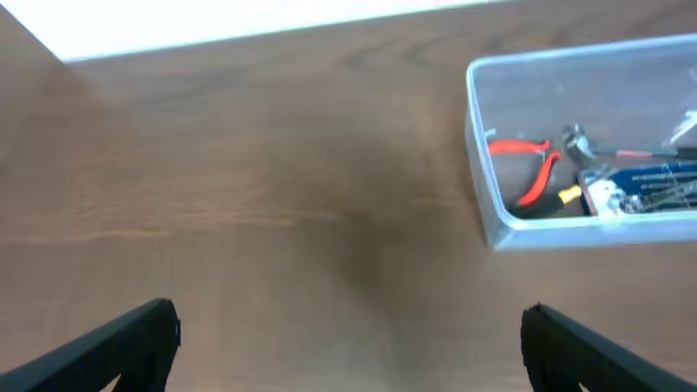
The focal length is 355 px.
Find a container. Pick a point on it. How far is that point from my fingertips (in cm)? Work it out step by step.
Where the fingertips would meet: at (347, 321), depth ≈ 9.5 cm
Container: at (487, 175), depth ≈ 30.1 cm
Ahead = object depth − fingertip depth = 30.1 − 9.5 = 20.6 cm
Right of the fingertips ≈ 11.7 cm
Down from the fingertips ≈ -5.2 cm
Straight-line distance = √(ahead² + right² + down²) = √(20.6² + 11.7² + (-5.2)²) = 24.3 cm
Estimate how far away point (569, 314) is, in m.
0.329
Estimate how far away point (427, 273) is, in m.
0.365
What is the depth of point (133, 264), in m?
0.416
